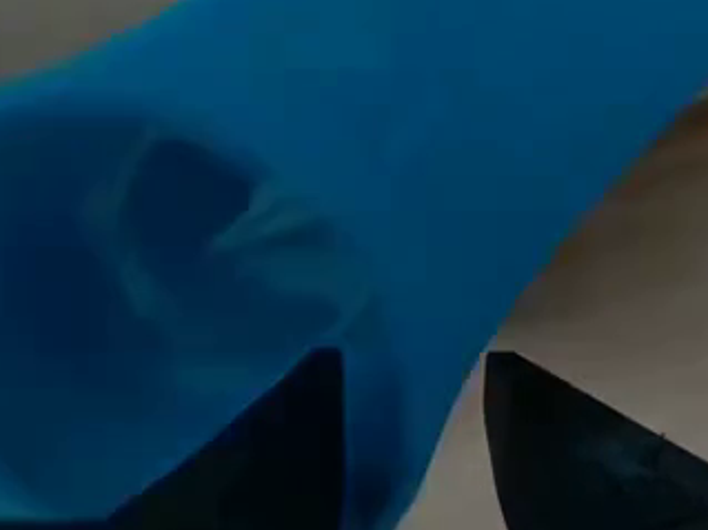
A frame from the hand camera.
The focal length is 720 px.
**Question:** How far is the light blue measuring cup at (311, 143) away from point (260, 460)?
**Answer:** Estimated: 4.0 cm.

**Question:** Tell me how far it is between point (45, 444) and point (689, 506).
**Answer:** Around 9.1 cm, point to point.

**Question:** Please tell me the depth of the light blue measuring cup at (311, 143) as seen from the camera.
**Answer:** It's roughly 9.0 cm from the lens.

**Question:** Checking: how far is point (633, 18) from point (389, 493)?
**Answer:** Close to 7.0 cm.

**Question:** Determine the additional camera distance of point (9, 251) over point (689, 506).
**Answer:** 4.8 cm.

**Question:** Estimate depth: point (45, 444).
**Answer:** About 11.1 cm.

**Question:** Which one is closer up, point (633, 18) or point (260, 460)?
**Answer:** It's point (260, 460).

**Question:** From the camera, how far is point (389, 493)?
**Answer:** Roughly 9.7 cm from the viewpoint.

